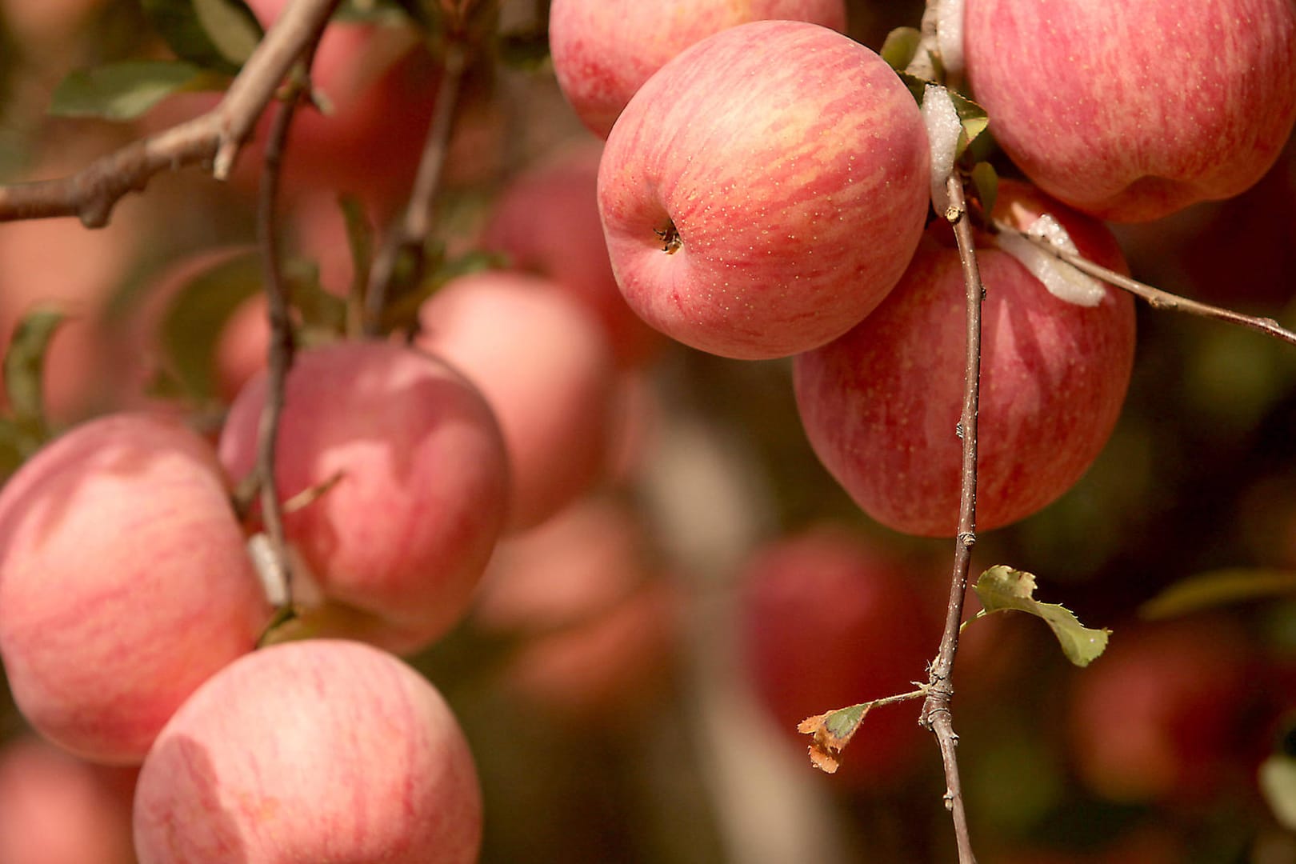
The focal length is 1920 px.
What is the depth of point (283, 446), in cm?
50.4
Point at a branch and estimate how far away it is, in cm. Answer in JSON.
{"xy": [419, 200], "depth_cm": 58.6}
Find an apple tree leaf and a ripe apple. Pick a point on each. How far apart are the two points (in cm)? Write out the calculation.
Apple tree leaf: pixel (126, 88), depth: about 53.1 cm
Ripe apple: pixel (922, 384), depth: about 42.8 cm
Difference across the image: about 22.2 cm
Depth difference = 53.1 - 42.8 = 10.3 cm
Straight-line distance = sqrt(difference across the image^2 + depth difference^2) = sqrt(22.2^2 + 10.3^2) = 24.5 cm
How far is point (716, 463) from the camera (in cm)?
76.6
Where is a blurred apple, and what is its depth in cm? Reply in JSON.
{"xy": [530, 380], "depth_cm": 60.4}
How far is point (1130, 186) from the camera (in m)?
0.433
